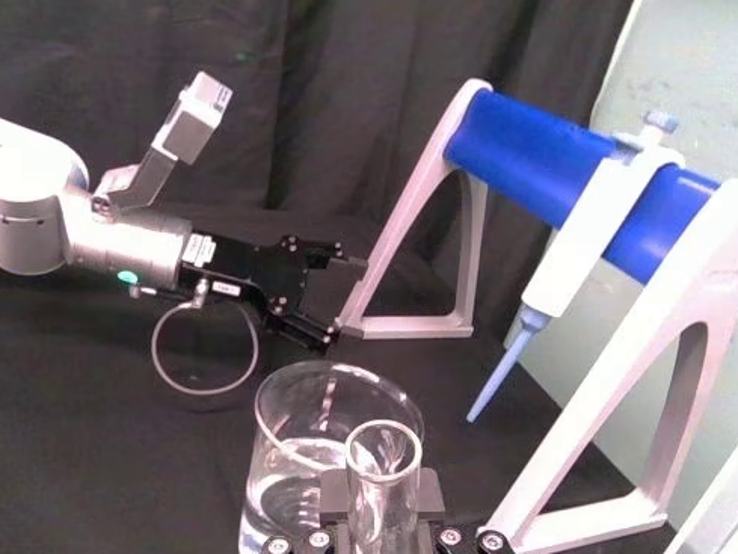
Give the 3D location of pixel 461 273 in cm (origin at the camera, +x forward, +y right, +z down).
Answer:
(67.1, 10.2, -0.3)

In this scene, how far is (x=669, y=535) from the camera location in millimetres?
483

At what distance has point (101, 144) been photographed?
817 millimetres

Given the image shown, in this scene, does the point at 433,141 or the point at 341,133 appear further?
the point at 341,133

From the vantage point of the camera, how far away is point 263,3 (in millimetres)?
788

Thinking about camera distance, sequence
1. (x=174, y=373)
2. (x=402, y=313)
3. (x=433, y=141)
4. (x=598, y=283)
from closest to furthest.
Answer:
1. (x=174, y=373)
2. (x=433, y=141)
3. (x=402, y=313)
4. (x=598, y=283)

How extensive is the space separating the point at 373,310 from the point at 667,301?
1.339 feet

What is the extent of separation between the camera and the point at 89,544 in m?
0.35

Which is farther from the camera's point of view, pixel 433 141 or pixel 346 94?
pixel 346 94

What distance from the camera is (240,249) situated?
18.68 inches

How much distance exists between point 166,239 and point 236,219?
0.44 m

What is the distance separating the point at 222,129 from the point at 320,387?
59.2 centimetres

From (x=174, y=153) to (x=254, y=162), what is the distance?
21.11 inches

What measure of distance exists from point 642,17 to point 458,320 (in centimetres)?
56.0

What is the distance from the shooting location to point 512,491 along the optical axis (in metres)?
0.41

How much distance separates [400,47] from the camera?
0.87 meters

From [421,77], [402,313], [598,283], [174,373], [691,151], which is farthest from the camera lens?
[598,283]

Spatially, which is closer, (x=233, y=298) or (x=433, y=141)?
(x=233, y=298)

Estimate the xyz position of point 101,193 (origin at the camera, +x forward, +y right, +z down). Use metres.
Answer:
(0.408, -0.188, -0.058)

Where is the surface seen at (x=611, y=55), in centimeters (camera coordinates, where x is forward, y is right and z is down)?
(93.3, 36.9, -33.8)

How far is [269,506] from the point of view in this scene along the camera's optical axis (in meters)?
0.32

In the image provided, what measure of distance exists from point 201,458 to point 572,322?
756 millimetres

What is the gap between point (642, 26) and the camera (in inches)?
35.41
